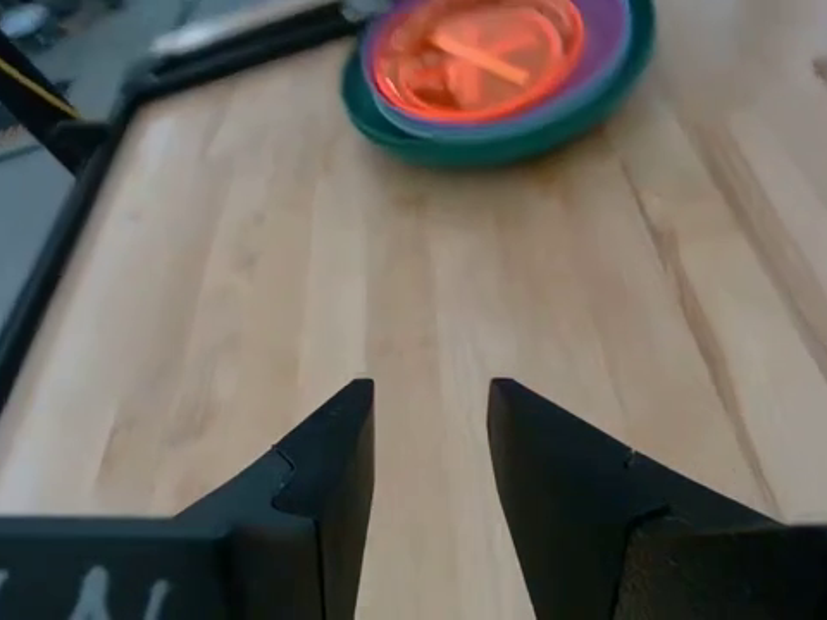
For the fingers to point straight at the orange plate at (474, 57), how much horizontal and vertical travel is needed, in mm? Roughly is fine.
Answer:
right: 61 mm, up: 97 mm
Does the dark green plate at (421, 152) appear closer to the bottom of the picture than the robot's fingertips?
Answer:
no
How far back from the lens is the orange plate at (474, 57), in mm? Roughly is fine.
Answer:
roughly 437 mm
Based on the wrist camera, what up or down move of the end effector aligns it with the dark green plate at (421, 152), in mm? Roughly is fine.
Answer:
up: 28 mm
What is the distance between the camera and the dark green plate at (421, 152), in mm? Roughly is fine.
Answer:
roughly 417 mm
